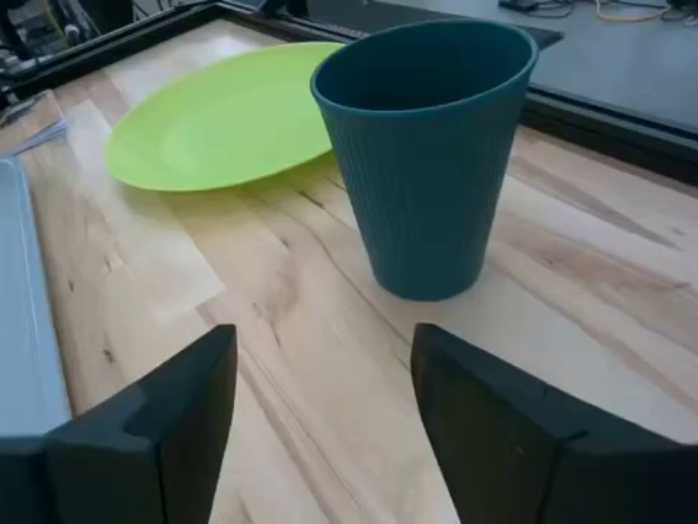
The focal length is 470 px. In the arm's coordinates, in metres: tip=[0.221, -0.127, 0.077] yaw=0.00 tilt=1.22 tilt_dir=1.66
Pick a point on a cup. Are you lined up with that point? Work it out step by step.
Cup: at (418, 89)
Spot straight below the gripper: (370, 507)
Gap right in the picture ~ 0.051 m
Gap up in the picture ~ 0.143 m
Picture right, in the arm's axes = (cos(yaw), sin(yaw)) = (cos(0.00), sin(0.00)) = (1.000, 0.000)
Picture up, in the arm's axes = (-sin(yaw), cos(yaw)) = (0.000, 1.000)
Move = gap right * picture right + gap up * picture up = 0.051 * (1.000, 0.000) + 0.143 * (0.000, 1.000) = (0.051, 0.143) m
New position = tip + move = (0.221, -0.127) + (0.051, 0.143) = (0.272, 0.016) m
Distance to move = sqrt(0.051**2 + 0.143**2) = 0.152 m
Lined up (within 0.02 m)? 0.152 >= 0.02, so no
